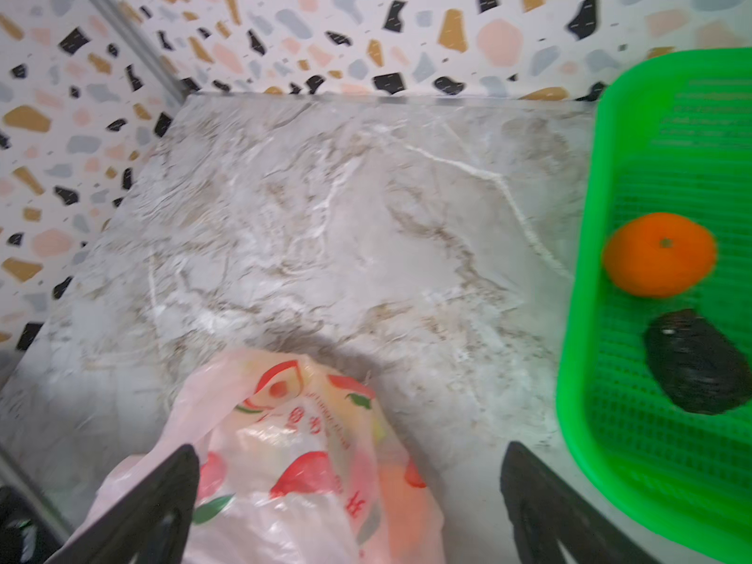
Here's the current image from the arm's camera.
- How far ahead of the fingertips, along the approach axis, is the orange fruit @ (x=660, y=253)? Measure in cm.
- To be level with the orange fruit @ (x=660, y=253), the gripper must still advance 19 cm.
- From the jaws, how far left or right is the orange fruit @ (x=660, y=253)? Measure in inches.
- The left-right offset of the orange fruit @ (x=660, y=253) with respect to the end effector is 10 in to the right.
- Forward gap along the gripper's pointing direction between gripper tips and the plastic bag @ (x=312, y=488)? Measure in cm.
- Only counting the approach direction, the plastic bag @ (x=312, y=488) is forward of the fingertip plane by 8 cm.
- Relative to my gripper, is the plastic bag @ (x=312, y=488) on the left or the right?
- Relative to the end effector, the plastic bag @ (x=312, y=488) falls on the left.
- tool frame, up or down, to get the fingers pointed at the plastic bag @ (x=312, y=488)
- To aim directly at the plastic bag @ (x=312, y=488), the end effector must shift, in its own frame, down.
